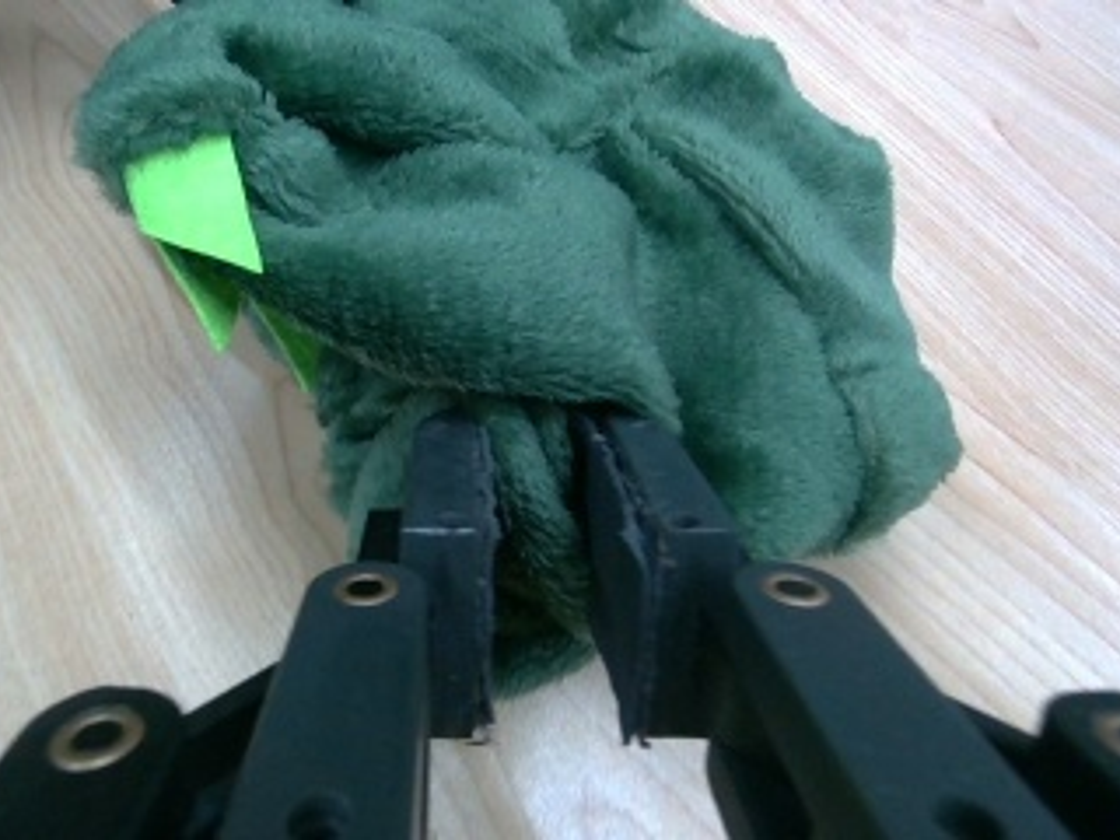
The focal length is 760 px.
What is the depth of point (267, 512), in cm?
14.0
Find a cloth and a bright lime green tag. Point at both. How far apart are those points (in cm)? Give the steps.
Cloth: at (575, 218), depth ≈ 9.6 cm
Bright lime green tag: at (187, 201), depth ≈ 8.9 cm
Gap across the image ≈ 4.6 cm
Depth gap = 9.6 − 8.9 = 0.7 cm
Straight-line distance = √(gap across the image² + depth gap²) = √(4.6² + 0.7²) = 4.7 cm
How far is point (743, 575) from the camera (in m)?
0.071
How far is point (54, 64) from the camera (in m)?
0.196
